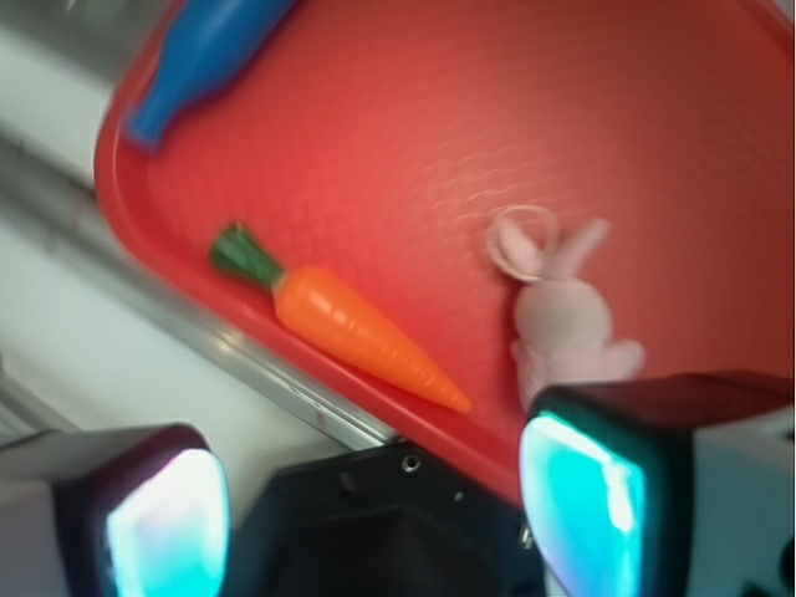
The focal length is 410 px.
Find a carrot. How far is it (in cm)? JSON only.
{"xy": [321, 310], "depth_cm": 16.3}
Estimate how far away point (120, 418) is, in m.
0.19
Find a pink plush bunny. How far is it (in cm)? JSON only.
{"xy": [562, 316], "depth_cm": 15.0}
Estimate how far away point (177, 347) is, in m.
0.19
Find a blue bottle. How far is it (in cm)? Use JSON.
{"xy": [214, 36], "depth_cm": 15.3}
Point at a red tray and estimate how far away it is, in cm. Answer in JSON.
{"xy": [388, 121], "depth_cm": 18.4}
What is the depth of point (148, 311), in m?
0.19
